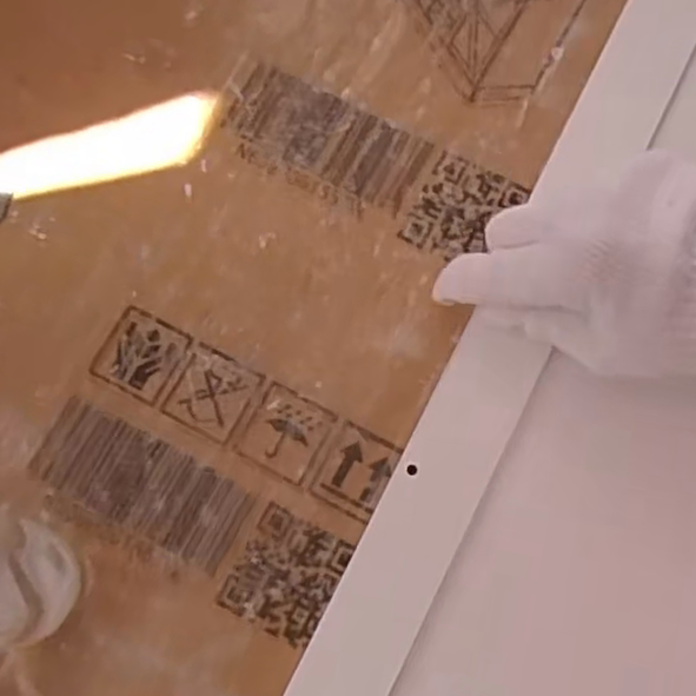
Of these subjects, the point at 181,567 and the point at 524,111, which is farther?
the point at 524,111

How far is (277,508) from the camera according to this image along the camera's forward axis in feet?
1.25

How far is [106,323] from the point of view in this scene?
1.328 ft

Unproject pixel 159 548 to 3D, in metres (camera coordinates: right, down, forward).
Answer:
(-0.083, 0.089, 0.377)

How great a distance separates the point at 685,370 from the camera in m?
0.34

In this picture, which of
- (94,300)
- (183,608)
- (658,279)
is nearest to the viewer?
(658,279)

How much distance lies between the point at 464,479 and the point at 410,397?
0.160 feet

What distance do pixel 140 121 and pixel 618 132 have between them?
23.1 centimetres

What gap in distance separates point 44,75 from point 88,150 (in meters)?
0.05

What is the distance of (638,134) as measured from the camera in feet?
1.25

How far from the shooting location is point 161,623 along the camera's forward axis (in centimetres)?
36.9

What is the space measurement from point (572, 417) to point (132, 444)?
0.20 m

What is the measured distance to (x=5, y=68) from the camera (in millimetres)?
437

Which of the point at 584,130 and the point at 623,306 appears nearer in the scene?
the point at 623,306

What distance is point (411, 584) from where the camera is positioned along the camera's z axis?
0.36m

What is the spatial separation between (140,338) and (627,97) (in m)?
0.25

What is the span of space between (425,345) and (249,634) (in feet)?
0.50

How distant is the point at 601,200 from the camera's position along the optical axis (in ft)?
1.07

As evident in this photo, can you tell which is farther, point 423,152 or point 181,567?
point 423,152

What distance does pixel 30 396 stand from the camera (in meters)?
0.40

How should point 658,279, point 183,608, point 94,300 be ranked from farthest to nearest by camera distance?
point 94,300 > point 183,608 > point 658,279

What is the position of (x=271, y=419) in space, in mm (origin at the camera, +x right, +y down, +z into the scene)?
(-35, 34, 392)

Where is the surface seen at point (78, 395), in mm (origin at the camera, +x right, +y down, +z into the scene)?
(-124, 22, 397)
